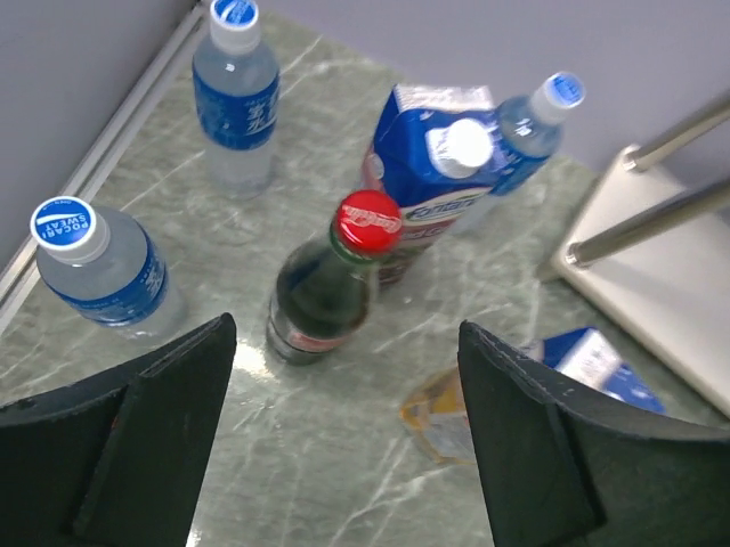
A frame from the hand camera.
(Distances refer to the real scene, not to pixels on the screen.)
Measured point to point, pixel column 508, row 60 and pixel column 527, row 388 are 50.6cm apart.
For pixel column 487, row 259 versus pixel column 527, row 388, the deeper object is pixel column 487, row 259.
Pixel column 508, row 60 has a depth from the camera of 50.0cm.
From the viewpoint of this photo, pixel column 569, row 452 is 6.9cm away.
The z-distance from the camera to pixel column 676, row 120 is 48.8cm.
Going straight from pixel column 314, row 473 to pixel column 565, row 26 covers 50.0cm.
